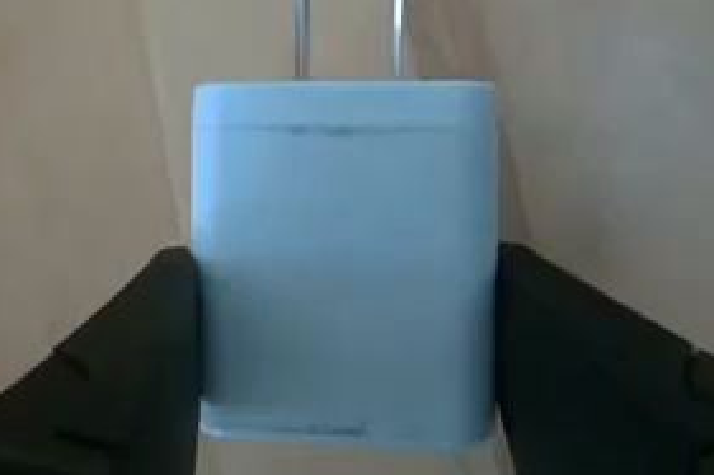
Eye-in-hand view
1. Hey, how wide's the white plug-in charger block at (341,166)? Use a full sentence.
From the image, the width of the white plug-in charger block at (341,166) is estimated at 3.5 centimeters.
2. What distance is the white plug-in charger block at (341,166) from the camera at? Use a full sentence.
From where the picture was taken, the white plug-in charger block at (341,166) is about 9.7 centimeters away.
